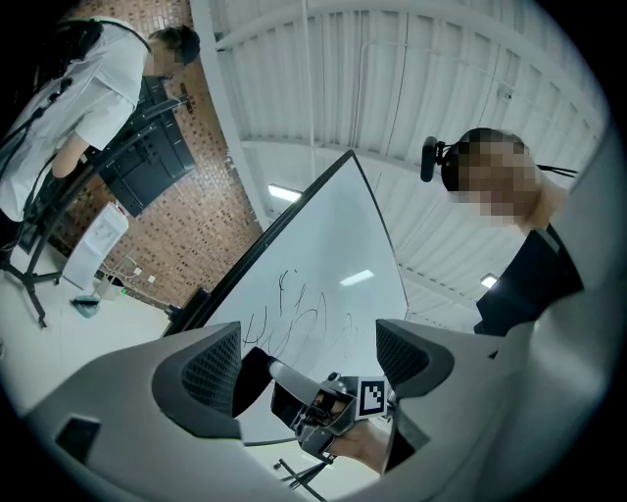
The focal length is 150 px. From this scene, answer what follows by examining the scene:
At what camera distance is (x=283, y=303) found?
0.270 m

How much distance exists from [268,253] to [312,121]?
63.45 inches

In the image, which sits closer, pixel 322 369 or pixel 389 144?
pixel 322 369

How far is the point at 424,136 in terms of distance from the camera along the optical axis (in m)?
0.975

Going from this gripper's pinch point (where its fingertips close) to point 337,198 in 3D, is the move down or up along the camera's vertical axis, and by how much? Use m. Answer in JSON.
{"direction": "up", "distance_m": 0.190}

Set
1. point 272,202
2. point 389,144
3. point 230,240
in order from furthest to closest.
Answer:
point 272,202 → point 230,240 → point 389,144

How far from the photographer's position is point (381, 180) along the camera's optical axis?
5.206ft

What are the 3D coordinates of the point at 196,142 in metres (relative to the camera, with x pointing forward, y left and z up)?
(1.338, 1.438, 1.335)

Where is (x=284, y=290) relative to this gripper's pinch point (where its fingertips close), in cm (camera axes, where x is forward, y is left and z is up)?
(16.2, 5.8, -2.7)

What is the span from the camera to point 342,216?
40.1cm

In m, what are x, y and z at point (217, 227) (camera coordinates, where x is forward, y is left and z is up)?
(2.284, 1.592, 0.353)

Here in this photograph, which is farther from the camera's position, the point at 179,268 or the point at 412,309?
the point at 412,309

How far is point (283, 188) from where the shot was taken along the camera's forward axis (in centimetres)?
207.5

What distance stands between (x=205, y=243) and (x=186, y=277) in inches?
25.79

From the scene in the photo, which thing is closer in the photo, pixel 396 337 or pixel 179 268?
pixel 396 337

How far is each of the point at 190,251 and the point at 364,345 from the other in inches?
100.61

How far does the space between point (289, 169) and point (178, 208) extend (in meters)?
1.681

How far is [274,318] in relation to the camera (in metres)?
0.256

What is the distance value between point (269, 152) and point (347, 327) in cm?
245.8

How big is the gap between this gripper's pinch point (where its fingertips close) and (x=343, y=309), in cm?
32.8

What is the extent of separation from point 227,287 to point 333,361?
38.1 cm

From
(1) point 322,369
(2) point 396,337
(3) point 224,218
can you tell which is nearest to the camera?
(2) point 396,337

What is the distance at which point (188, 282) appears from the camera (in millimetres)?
2045

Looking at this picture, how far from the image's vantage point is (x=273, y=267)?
257 mm

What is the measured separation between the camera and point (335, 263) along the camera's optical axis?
378 millimetres

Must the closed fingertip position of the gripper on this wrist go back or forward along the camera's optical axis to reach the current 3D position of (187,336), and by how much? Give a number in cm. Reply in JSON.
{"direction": "back", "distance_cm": 5.9}

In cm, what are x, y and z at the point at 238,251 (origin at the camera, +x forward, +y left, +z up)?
(296.4, 153.8, -6.5)
